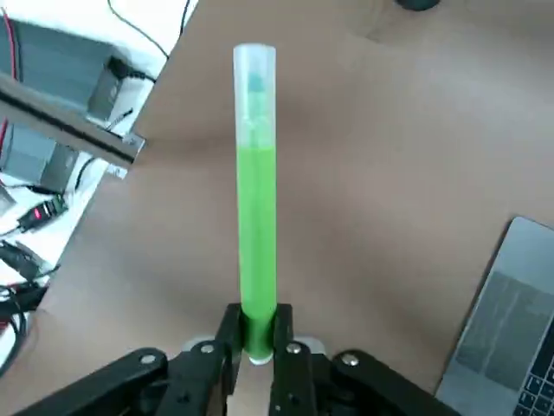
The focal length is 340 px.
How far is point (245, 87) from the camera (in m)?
0.118
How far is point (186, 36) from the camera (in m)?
0.581
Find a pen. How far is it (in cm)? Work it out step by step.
Position in the image: (257, 191)
Edges: (254, 43), (256, 363)
Size in pixels = √((256 - 254)² + (363 - 43)²) = 320 px
Actual size ≈ 12.7 cm
Distance from the camera = focal length × actual size / size in pixels = 340 × 12.7 / 320 = 13.5 cm
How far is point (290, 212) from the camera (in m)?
0.519
